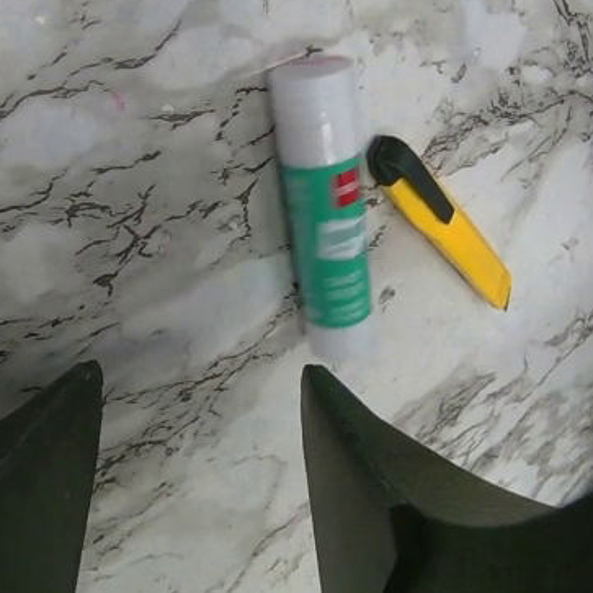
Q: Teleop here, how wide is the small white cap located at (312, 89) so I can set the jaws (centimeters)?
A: 1.9
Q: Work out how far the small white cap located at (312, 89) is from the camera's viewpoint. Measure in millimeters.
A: 149
